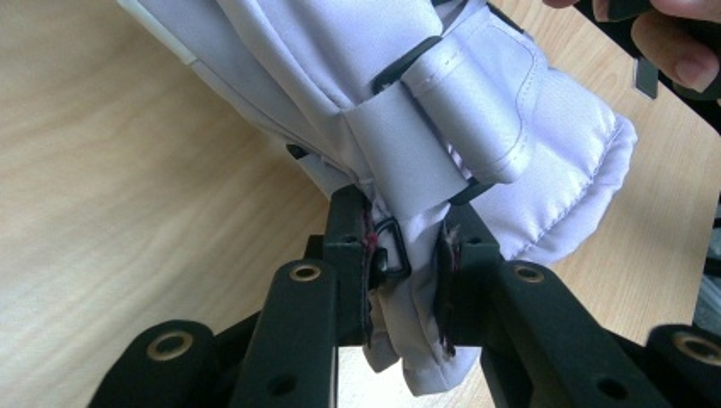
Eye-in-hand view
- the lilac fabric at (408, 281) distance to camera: 9.2 centimeters
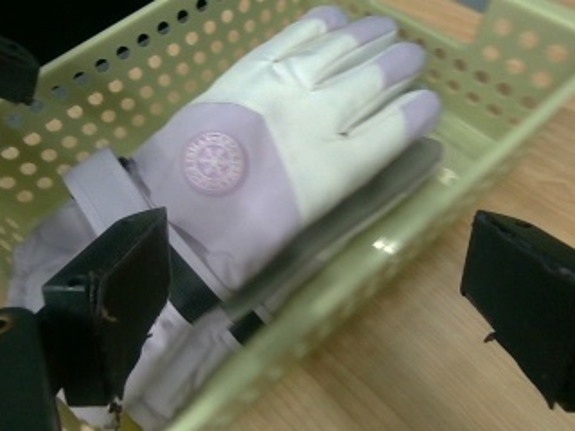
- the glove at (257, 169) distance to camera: 18.5 centimeters
